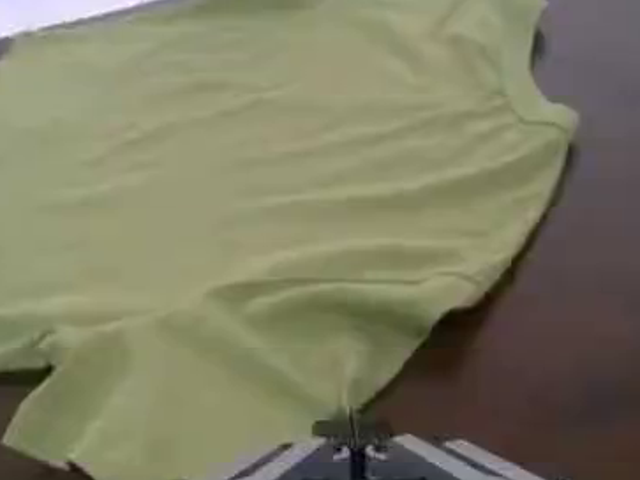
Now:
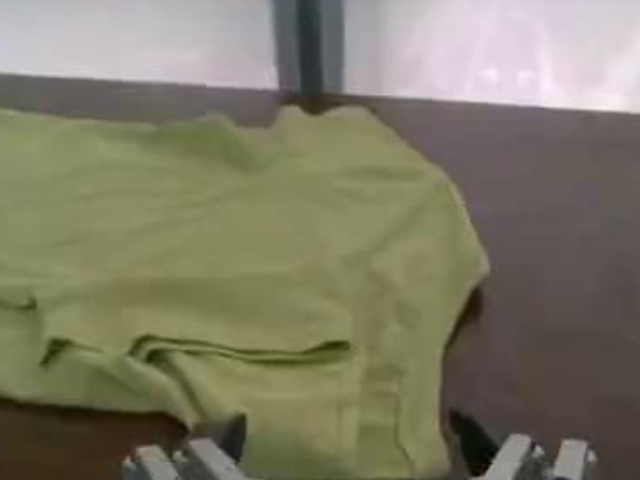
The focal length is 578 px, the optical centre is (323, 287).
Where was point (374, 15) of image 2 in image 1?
out of view
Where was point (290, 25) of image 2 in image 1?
out of view
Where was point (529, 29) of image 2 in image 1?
out of view
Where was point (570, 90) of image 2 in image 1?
out of view
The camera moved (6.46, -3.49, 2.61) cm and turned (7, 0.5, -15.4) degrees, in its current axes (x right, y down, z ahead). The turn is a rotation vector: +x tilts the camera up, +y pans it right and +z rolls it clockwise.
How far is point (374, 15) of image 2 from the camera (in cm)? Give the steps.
In image 1: out of view, so can't triangulate
Depth by eye: about 76.8 cm
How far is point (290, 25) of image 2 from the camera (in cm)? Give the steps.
In image 1: out of view, so can't triangulate
Depth by eye: about 80.3 cm
